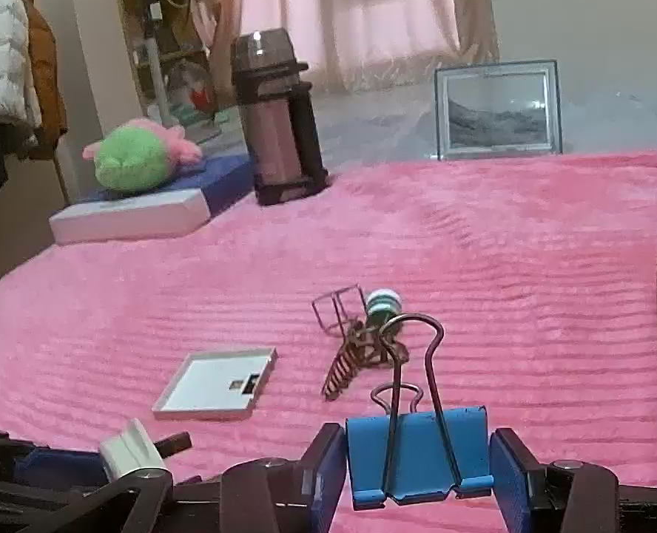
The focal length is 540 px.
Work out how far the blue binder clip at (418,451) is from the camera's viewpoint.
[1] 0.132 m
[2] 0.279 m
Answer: 1
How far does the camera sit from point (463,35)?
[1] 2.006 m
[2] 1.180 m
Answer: 1
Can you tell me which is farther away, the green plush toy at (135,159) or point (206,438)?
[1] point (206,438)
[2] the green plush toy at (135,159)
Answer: 2
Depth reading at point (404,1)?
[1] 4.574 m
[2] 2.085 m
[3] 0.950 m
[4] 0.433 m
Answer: 2
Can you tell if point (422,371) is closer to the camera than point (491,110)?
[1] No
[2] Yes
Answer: 2
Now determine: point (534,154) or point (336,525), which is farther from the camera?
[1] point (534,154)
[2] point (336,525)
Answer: 1
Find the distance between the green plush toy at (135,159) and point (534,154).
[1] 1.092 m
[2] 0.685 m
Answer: 2
